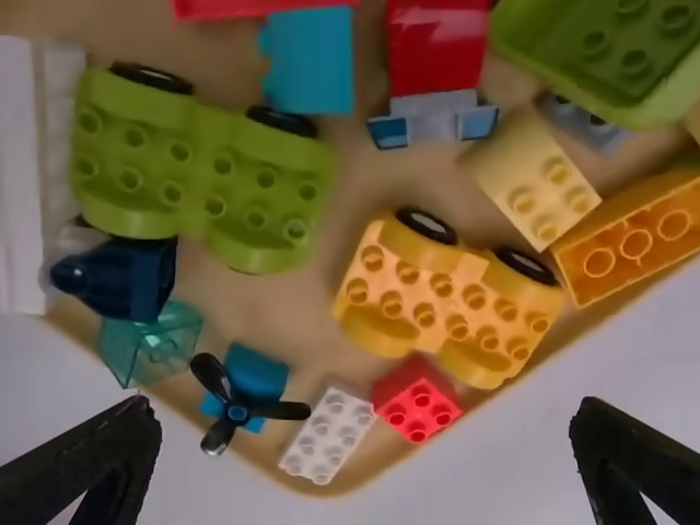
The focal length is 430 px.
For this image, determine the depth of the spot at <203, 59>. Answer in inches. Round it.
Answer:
That's 6 in.
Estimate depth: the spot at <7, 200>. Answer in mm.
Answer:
Its depth is about 141 mm.
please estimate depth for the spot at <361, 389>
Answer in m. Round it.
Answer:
I'd estimate 0.23 m.
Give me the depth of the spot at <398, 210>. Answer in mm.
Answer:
Estimated at 180 mm.
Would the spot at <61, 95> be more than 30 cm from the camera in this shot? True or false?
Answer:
false
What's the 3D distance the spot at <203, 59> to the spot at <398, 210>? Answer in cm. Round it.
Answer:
My estimate is 10 cm.
